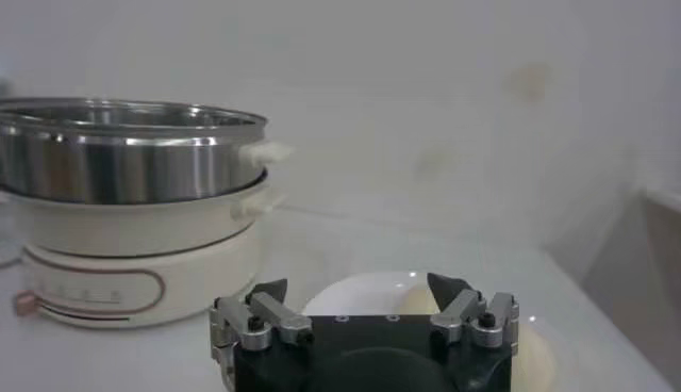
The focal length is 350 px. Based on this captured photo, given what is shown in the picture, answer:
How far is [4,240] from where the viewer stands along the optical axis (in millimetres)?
540

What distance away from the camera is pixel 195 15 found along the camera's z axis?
0.71 meters

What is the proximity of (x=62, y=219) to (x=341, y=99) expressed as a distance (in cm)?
50.7

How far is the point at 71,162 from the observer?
1.021 feet

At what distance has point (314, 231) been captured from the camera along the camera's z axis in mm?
682

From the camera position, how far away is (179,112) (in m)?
0.56

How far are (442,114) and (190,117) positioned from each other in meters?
0.45

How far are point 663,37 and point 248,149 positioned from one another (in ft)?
2.37

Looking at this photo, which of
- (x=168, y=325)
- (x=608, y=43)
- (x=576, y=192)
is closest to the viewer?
(x=168, y=325)

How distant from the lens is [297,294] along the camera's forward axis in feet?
1.57

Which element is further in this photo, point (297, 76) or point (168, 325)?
point (297, 76)

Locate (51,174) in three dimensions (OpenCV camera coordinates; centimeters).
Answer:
(-26.5, -2.6, 31.5)

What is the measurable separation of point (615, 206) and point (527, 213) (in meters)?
0.16

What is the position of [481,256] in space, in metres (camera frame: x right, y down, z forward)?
(0.259, 0.100, 0.656)

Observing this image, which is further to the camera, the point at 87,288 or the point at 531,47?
the point at 531,47

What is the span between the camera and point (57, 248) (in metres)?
0.34

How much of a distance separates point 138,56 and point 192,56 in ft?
0.42

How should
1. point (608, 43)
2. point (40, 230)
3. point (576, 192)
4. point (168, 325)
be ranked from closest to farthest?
point (40, 230) → point (168, 325) → point (608, 43) → point (576, 192)

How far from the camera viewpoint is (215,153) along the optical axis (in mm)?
366

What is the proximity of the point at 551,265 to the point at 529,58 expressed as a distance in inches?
15.13

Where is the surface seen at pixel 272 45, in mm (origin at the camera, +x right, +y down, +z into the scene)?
(-141, -314, 698)

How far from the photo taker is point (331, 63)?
0.69 metres

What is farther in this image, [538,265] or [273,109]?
[273,109]
